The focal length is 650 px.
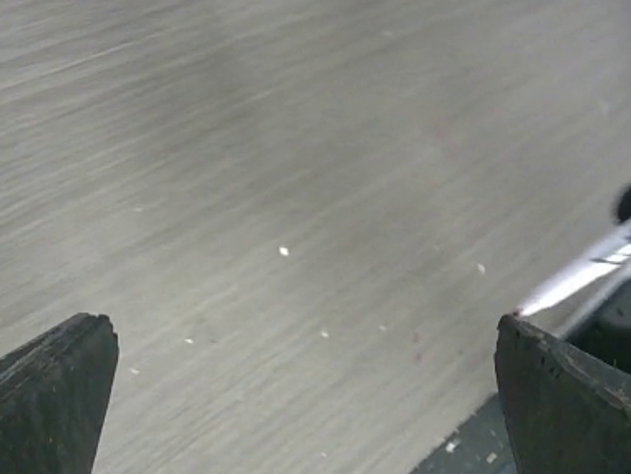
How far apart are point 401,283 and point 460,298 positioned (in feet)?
0.211

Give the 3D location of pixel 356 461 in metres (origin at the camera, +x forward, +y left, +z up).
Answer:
(0.436, -0.028, -0.151)

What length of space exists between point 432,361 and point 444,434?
5.8cm

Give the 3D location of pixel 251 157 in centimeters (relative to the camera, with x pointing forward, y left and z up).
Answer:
(39.0, 3.8, 4.7)

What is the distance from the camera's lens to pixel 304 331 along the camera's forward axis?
411 millimetres

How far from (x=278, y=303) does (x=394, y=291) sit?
0.320ft

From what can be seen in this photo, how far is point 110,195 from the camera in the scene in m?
0.339

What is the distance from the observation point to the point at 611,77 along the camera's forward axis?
24.70 inches

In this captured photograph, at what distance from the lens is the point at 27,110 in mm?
315

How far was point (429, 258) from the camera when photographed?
478 mm

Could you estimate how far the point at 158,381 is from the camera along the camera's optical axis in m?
0.354

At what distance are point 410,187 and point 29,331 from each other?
0.884 feet

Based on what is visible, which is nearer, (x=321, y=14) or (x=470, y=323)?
(x=321, y=14)

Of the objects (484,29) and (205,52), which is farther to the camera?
(484,29)

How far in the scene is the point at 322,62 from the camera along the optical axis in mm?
421

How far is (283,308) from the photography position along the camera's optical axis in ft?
1.318

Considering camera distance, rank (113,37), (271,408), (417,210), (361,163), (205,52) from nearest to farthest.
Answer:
(113,37) → (205,52) → (271,408) → (361,163) → (417,210)

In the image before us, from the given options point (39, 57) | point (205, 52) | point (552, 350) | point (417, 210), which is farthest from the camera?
point (417, 210)

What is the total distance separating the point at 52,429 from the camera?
0.112 meters

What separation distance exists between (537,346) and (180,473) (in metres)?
0.287

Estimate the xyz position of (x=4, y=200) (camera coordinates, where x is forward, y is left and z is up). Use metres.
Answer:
(0.309, 0.148, 0.017)

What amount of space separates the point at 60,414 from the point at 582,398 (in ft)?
0.292

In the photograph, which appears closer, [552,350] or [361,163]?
[552,350]
